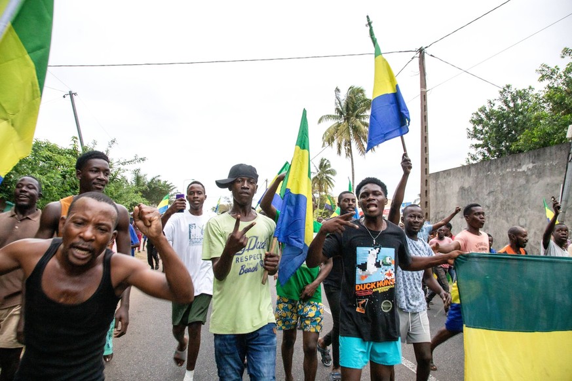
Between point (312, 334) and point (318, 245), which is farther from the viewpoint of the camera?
point (312, 334)

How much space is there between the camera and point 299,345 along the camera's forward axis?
17.5 ft

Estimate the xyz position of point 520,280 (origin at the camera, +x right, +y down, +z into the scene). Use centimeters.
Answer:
(182, 70, 289)

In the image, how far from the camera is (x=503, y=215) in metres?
12.3

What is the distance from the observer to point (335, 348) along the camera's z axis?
405cm

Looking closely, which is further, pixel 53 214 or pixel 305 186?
pixel 305 186

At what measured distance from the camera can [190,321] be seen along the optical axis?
13.1 feet

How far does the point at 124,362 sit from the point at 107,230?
3570 millimetres

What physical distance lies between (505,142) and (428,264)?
25.9 metres

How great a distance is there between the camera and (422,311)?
374 cm

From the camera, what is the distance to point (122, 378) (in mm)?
4152

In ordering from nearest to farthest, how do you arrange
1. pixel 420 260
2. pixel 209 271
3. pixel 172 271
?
pixel 172 271 < pixel 420 260 < pixel 209 271

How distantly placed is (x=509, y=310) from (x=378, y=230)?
1.15 m

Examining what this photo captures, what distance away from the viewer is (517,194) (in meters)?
11.9

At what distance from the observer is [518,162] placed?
11906 mm

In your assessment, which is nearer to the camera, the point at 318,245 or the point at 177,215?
the point at 318,245

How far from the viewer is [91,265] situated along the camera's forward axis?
1.92 meters

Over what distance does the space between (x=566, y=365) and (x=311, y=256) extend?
2038 mm

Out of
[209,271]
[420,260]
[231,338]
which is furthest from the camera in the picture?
[209,271]

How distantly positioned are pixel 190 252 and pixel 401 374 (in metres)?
2.82

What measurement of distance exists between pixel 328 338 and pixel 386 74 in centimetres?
329

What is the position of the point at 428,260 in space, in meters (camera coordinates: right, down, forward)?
(1.28, 0.63, 3.33)

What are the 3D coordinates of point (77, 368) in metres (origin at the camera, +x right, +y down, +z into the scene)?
(-1.03, 0.88, 1.83)
